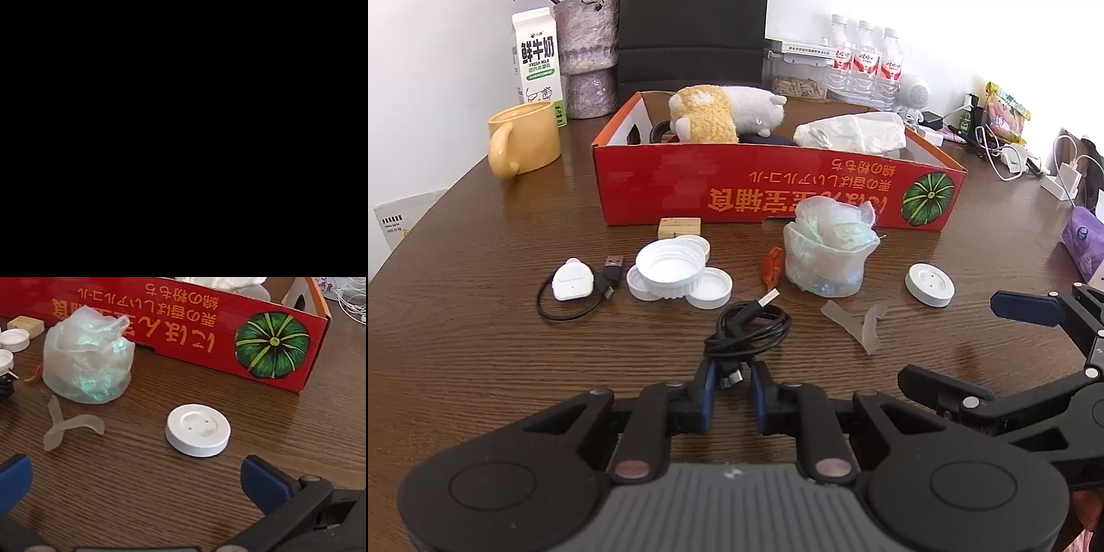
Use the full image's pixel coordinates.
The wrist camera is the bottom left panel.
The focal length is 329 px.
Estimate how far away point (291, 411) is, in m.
0.233
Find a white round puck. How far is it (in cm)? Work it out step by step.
Location: (198, 425)
Opposite edges: (166, 423), (229, 439)
Span in pixels = sqrt((229 - 166)^2 + (439 - 423)^2) = 65 px
Real span ≈ 4.0 cm
Distance = focal length * real span / span in pixels = 329 * 4.0 / 65 = 20.2 cm
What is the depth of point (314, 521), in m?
0.073
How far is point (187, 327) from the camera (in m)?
0.259
